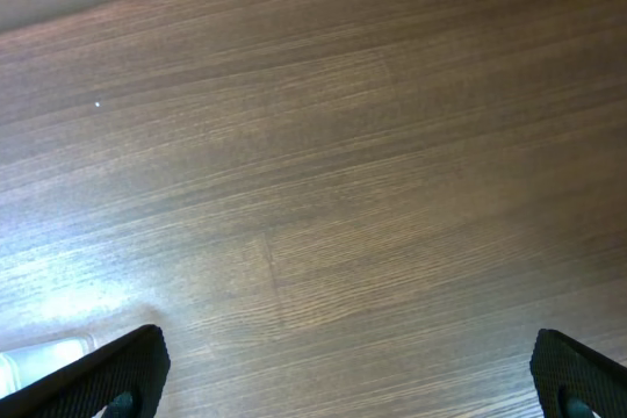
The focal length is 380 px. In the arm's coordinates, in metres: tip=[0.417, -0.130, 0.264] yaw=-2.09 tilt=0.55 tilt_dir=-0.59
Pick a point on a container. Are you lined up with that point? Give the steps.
Container: at (29, 359)
Going straight down, the gripper lands at: (340, 277)
Gap right in the picture ≈ -0.298 m
Gap up in the picture ≈ -0.079 m
Picture right, in the arm's axes = (cos(yaw), sin(yaw)) = (cos(-2.09), sin(-2.09)) = (-0.496, -0.868)
Picture up, in the arm's axes = (-sin(yaw), cos(yaw)) = (0.868, -0.496)
Move = gap right × picture right + gap up × picture up = -0.298 × (-0.496, -0.868) + (-0.079) × (0.868, -0.496) = (0.079, 0.298) m
New position = tip + move = (0.417, -0.130) + (0.079, 0.298) = (0.496, 0.168) m
Distance to move = √(0.079² + 0.298²) = 0.308 m
Lined up (within 0.02 m)? 0.308 ≥ 0.02, so no
